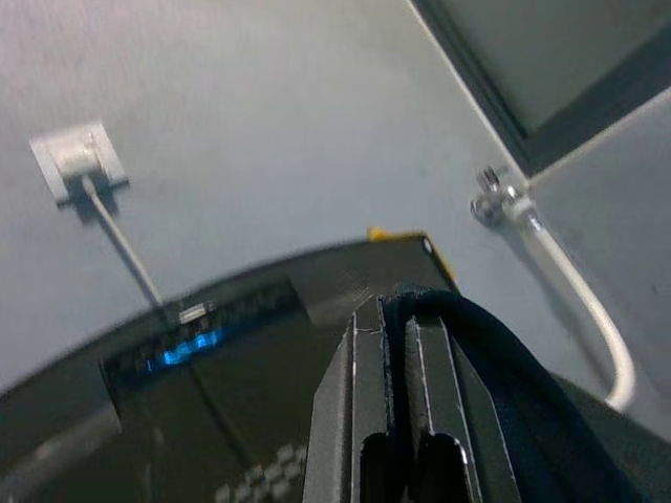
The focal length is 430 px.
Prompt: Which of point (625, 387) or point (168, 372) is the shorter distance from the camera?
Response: point (168, 372)

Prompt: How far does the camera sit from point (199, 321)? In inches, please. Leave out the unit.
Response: 12.6

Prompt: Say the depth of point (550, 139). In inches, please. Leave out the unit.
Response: 25.0

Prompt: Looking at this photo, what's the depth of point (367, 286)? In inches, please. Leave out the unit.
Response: 14.3

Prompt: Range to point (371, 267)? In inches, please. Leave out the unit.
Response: 14.6

